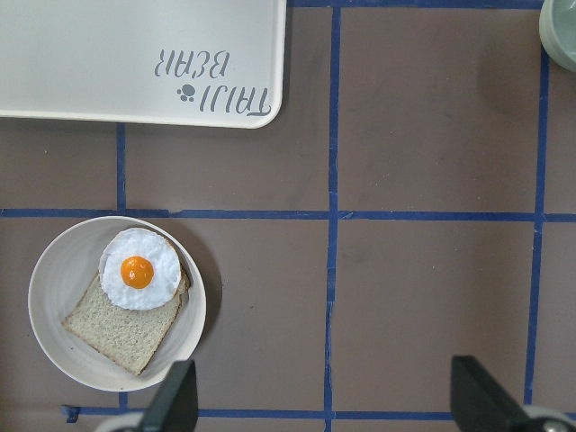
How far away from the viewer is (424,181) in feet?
1.57

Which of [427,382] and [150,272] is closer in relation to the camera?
[150,272]

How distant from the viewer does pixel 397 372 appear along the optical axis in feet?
1.62

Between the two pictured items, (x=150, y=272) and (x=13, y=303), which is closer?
(x=150, y=272)

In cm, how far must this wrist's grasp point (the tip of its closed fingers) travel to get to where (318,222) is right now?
32.7

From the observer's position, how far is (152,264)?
1.509 feet

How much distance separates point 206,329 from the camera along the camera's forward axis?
494mm

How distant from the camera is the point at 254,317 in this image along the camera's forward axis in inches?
19.34

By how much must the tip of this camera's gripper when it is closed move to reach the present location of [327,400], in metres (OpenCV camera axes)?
(0.032, 0.161, 0.336)

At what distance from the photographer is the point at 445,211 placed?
18.88 inches

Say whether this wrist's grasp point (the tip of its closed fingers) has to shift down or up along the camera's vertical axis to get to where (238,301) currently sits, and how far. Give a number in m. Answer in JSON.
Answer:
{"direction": "down", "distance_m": 0.043}

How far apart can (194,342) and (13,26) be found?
16.19 inches

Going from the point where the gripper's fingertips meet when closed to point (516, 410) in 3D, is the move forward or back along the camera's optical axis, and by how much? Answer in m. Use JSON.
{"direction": "back", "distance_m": 0.050}

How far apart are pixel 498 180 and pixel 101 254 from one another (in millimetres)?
465

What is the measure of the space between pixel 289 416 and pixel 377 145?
33.5cm

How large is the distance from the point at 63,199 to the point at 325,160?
0.31 metres

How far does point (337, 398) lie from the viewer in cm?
49.6

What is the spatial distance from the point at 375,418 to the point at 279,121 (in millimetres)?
367

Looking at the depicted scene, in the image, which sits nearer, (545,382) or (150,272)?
(150,272)

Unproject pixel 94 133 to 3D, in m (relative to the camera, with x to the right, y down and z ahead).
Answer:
(-0.223, -0.094, 0.479)

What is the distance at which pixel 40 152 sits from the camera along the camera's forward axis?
1.579 ft

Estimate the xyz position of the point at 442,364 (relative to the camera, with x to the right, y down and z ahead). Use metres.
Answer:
(0.179, 0.175, 0.492)

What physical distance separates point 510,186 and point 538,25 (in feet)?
0.59

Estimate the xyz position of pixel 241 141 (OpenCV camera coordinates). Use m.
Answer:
(-0.055, -0.085, 0.477)

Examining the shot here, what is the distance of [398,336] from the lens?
0.49 m
